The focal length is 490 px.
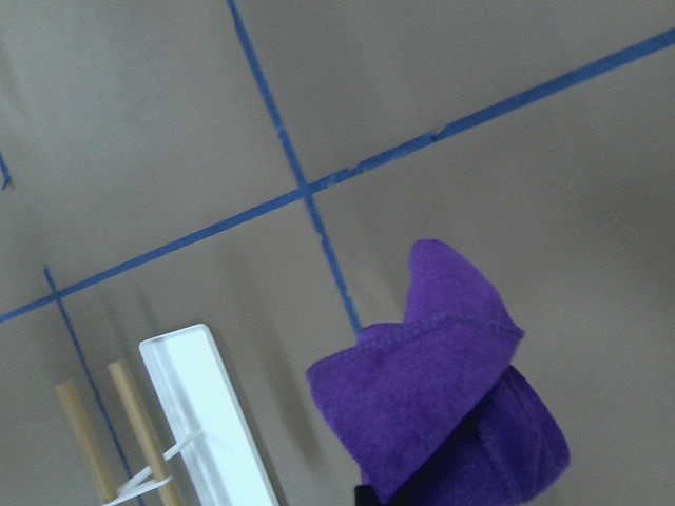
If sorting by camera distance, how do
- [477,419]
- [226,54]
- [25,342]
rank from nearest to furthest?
[477,419] → [226,54] → [25,342]

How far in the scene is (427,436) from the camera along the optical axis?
0.528 feet

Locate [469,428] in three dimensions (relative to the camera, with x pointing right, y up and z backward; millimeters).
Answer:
(45, -61, -167)

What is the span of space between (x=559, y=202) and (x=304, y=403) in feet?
1.016

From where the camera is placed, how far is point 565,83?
343 mm

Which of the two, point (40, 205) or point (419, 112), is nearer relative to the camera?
point (419, 112)

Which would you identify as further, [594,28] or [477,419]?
[594,28]

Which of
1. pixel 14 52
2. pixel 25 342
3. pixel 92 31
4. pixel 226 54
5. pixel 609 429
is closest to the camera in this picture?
pixel 609 429

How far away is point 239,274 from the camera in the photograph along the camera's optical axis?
503 mm

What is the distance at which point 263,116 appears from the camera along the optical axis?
0.453 metres

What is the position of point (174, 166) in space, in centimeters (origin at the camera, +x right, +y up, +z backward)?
(-17.2, 9.0, -51.1)

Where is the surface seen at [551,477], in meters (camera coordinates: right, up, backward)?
(0.077, -0.082, -0.177)

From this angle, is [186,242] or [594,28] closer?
[594,28]

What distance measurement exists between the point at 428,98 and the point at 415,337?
0.823ft

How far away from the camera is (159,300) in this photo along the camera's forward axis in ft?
1.838

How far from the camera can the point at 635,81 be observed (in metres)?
0.326

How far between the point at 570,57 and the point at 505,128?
0.062 metres

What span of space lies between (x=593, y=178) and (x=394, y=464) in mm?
278

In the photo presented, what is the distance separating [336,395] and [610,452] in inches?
12.10

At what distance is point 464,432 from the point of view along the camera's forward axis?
16.6cm

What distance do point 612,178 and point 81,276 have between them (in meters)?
0.586

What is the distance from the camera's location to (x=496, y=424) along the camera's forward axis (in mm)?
167

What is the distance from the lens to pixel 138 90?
20.10 inches
